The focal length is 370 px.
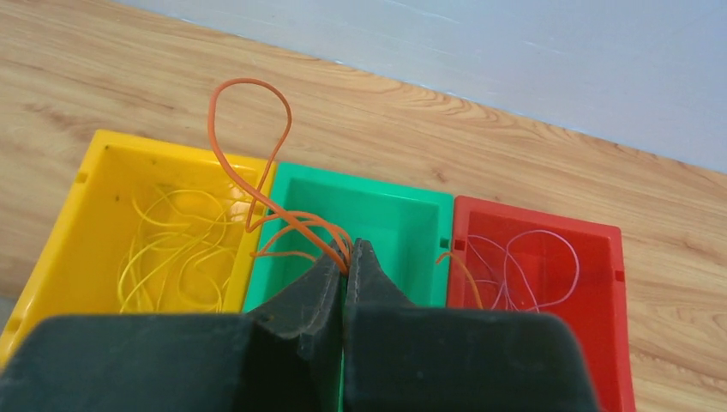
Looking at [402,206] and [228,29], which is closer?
[402,206]

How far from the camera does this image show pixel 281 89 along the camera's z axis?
0.350m

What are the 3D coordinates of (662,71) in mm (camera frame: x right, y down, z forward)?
(235, -103, 283)

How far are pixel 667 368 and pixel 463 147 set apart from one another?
254 millimetres

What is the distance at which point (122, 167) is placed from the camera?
0.251m

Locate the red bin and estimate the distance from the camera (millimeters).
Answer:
[600, 258], 255 millimeters

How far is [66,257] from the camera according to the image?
216 mm

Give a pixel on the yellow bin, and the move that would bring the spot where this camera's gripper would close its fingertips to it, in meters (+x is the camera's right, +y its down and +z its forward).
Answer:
[99, 172], offset (-0.160, -0.038, 0.083)

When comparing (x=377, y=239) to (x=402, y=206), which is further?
(x=377, y=239)

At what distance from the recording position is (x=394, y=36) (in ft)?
1.042

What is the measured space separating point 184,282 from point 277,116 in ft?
0.540

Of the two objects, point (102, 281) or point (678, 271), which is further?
point (678, 271)

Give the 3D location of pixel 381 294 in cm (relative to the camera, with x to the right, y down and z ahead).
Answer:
(0.5, 2.2, 8.8)

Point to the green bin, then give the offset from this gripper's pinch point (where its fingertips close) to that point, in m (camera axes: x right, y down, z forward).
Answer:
(404,215), offset (0.039, -0.009, 0.123)

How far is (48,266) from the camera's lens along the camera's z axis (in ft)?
0.683

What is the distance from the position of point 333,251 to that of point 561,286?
23.9cm

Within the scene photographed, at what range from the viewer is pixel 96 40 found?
34.7 centimetres

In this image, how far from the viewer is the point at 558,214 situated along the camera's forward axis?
34.0cm

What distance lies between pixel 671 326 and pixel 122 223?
45.5 centimetres

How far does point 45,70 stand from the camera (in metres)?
0.332
